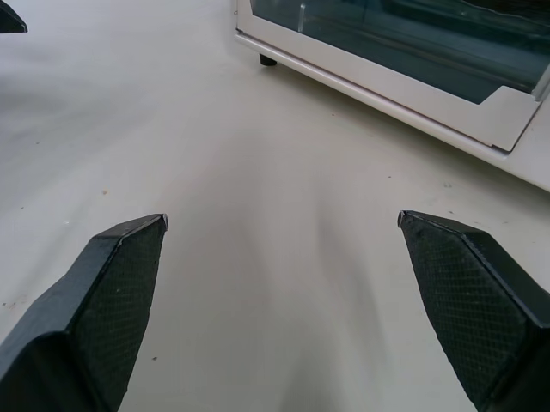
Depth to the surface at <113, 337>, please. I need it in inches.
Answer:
approximately 2.6 inches
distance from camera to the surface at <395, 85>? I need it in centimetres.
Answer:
approximately 21.1 centimetres
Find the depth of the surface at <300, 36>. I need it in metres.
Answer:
approximately 0.247 metres
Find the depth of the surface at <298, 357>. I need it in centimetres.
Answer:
approximately 12.5 centimetres
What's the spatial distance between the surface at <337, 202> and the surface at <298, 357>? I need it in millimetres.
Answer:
approximately 89 millimetres
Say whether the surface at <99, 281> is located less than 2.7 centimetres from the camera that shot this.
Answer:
no
